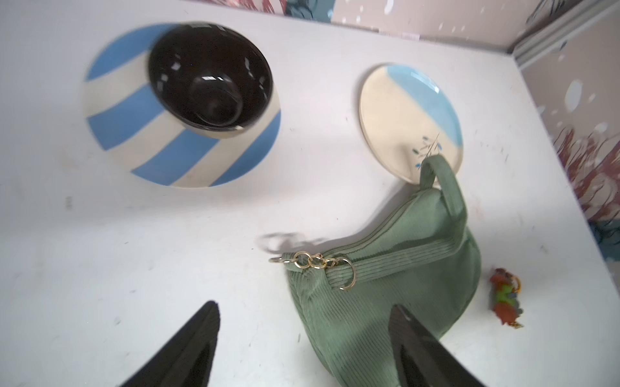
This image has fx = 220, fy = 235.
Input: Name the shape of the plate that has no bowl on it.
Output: Round
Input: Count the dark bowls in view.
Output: There is one dark bowl.
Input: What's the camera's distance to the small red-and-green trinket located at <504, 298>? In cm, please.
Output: 31.9 centimeters
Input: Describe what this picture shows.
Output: A white surface holds a green ribbed fabric pouch with gold-coloured metal rings, a dark bowl on a striped plate, another plate and a small colourful trinket, with two dark gripper fingers at the bottom edge.
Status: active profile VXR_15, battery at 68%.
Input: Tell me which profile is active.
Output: The active profile is VXR_15.
